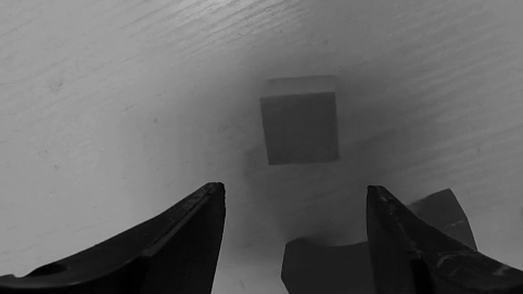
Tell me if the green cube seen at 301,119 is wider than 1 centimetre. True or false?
True
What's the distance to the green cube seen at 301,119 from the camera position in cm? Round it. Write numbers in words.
Fourteen centimetres
